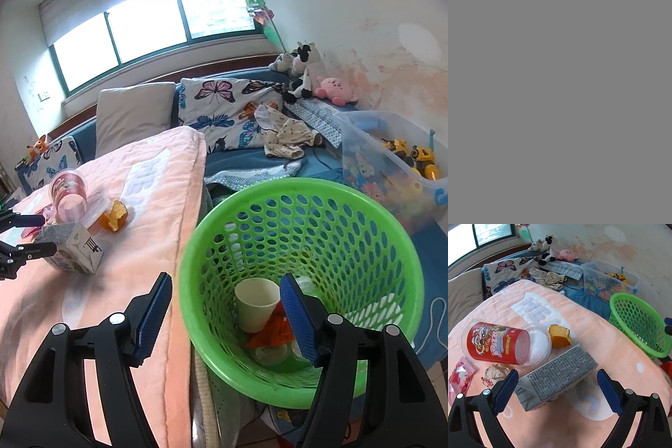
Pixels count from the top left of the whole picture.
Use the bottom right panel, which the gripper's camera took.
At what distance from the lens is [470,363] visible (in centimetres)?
18.6

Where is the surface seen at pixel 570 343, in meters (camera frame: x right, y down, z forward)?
(0.020, 0.015, 0.202)

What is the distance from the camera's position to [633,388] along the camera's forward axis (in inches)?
5.94

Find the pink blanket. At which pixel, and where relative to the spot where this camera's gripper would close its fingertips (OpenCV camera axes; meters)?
(617, 348), offset (0.128, -0.016, 0.074)

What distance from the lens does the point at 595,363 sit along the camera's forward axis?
0.411ft

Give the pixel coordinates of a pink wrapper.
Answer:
[460, 379]

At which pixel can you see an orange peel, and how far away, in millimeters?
[559,336], 199 millimeters

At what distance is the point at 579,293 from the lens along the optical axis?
0.834 metres

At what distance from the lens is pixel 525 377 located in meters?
0.116

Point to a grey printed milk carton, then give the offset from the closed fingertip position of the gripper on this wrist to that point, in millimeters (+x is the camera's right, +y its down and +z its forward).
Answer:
[557, 375], offset (1, 5, -11)

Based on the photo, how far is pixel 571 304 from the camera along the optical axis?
288 mm

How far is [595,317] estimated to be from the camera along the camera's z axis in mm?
255

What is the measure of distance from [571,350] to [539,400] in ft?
0.246

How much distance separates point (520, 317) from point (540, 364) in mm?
146

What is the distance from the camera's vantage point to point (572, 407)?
0.144 m

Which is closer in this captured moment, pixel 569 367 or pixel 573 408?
pixel 569 367

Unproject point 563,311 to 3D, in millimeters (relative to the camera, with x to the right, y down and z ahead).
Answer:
(9, -62, 271)

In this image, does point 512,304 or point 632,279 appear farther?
point 632,279

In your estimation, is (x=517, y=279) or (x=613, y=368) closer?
(x=613, y=368)

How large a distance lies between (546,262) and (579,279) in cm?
47.0

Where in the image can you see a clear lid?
[540, 346]

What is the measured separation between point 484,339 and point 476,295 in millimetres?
900
